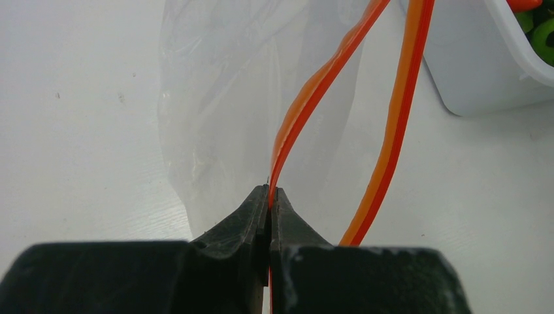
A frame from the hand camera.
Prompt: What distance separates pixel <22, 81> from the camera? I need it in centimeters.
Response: 34.2 cm.

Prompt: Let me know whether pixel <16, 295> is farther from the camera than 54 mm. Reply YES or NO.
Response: NO.

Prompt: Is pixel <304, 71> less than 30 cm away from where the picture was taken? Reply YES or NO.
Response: NO.

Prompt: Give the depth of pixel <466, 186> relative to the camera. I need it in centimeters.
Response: 38.0 cm.

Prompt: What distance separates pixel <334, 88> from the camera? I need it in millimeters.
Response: 392 mm.

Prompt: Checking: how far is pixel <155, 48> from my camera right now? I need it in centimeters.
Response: 37.7 cm.

